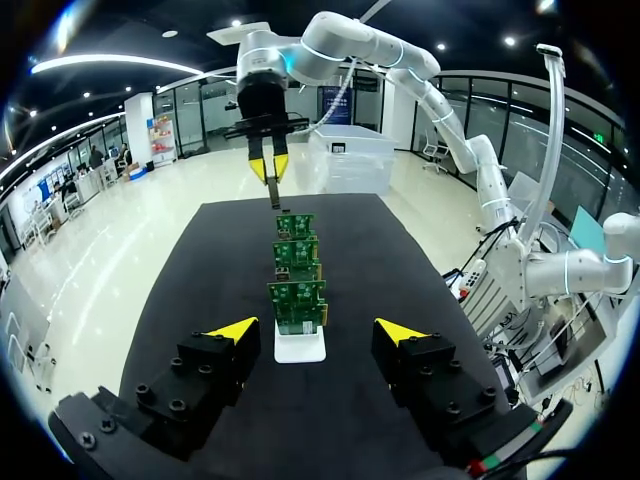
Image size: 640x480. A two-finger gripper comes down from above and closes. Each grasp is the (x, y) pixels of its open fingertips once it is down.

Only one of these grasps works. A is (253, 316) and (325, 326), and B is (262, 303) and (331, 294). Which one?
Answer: B

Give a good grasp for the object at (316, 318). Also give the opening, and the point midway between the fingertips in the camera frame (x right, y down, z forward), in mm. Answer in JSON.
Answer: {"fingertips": [[262, 298], [333, 299]], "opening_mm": 86, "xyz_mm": [-30, 68, 246]}

